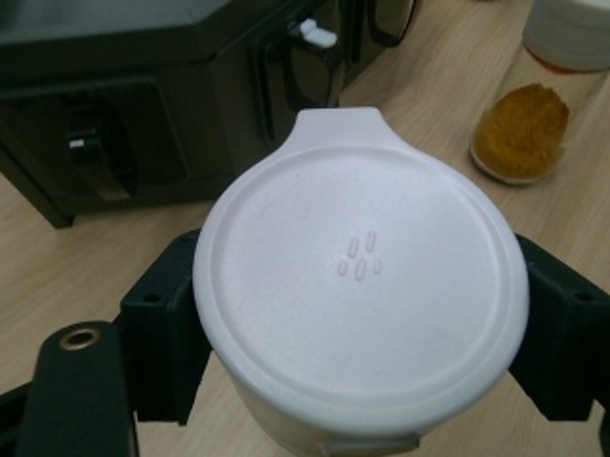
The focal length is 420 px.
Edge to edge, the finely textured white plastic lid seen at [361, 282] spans 57 millimeters.
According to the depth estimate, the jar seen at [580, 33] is 254 millimeters from the camera.
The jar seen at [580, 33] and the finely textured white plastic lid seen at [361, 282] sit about 277 millimeters from each other.
